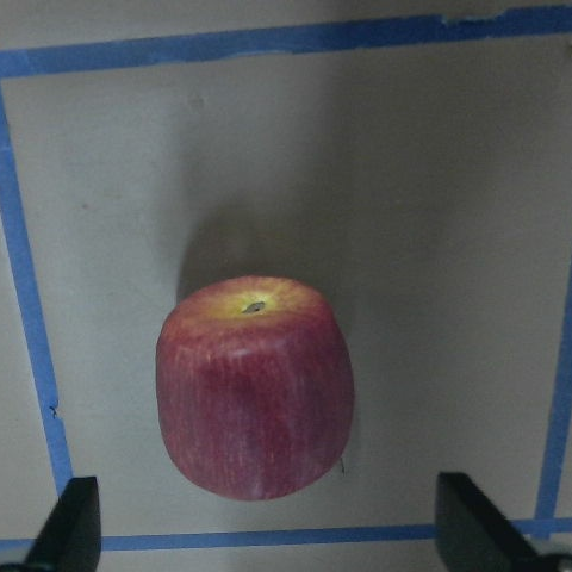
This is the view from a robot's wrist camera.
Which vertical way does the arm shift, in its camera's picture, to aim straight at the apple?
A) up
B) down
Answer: A) up
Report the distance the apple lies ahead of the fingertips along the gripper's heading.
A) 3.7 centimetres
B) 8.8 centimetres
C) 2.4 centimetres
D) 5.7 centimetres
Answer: C) 2.4 centimetres
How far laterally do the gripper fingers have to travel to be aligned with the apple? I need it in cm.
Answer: Left 0.1 centimetres
